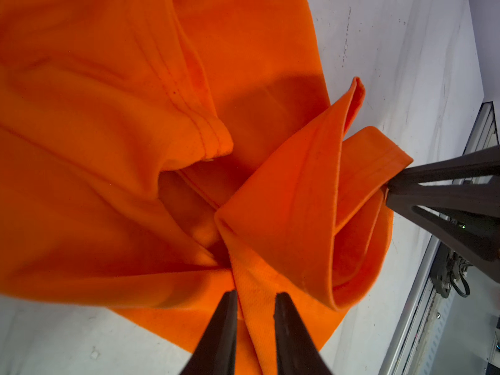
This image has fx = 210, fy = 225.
Is the orange t-shirt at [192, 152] further left than the gripper is? Yes or no? -> Yes.
Going 0.06 m along the direction the fingers point: short of the orange t-shirt still? Yes or no? -> No.
Along the gripper's own up/down axis, how far is the orange t-shirt from the gripper's pointing line in m? Just the number. Use signs: + is down. -> -0.058
